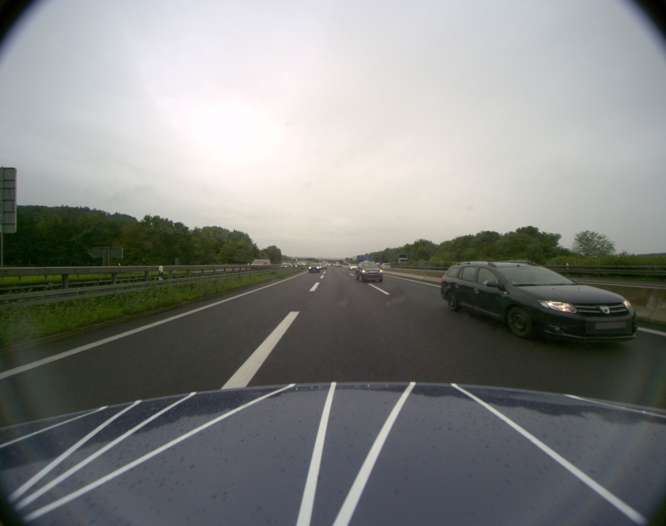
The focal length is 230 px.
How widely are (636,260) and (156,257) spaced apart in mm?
57860

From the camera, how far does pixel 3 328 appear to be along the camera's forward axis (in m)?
4.72

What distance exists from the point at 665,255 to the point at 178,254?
59308mm

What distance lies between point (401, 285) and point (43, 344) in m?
15.9

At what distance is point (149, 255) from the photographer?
38.5 metres

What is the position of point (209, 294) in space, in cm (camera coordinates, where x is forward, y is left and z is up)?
(1167, 624, -143)

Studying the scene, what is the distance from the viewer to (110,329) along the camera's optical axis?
254 inches

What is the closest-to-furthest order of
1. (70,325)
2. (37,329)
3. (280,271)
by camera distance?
1. (37,329)
2. (70,325)
3. (280,271)

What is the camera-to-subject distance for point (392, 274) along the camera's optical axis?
2956 cm

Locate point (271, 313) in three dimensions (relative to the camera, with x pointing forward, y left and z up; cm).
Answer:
(805, 217, -166)

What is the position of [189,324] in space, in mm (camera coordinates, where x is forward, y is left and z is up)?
(6879, 4265, -1738)

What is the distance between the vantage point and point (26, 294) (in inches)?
221

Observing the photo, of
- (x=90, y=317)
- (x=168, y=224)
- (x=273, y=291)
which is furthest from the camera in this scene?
(x=168, y=224)

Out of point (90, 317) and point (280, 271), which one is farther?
point (280, 271)

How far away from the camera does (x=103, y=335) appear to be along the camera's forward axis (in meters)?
6.24

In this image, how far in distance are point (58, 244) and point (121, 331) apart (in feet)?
363

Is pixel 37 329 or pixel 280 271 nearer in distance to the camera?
pixel 37 329

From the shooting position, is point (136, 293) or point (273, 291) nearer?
point (136, 293)

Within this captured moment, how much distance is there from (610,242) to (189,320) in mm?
89315

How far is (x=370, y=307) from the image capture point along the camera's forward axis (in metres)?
8.75

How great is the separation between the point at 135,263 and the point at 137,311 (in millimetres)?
37723

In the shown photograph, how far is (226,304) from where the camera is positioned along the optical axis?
9995mm

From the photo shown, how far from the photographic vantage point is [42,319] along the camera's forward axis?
5.33 meters
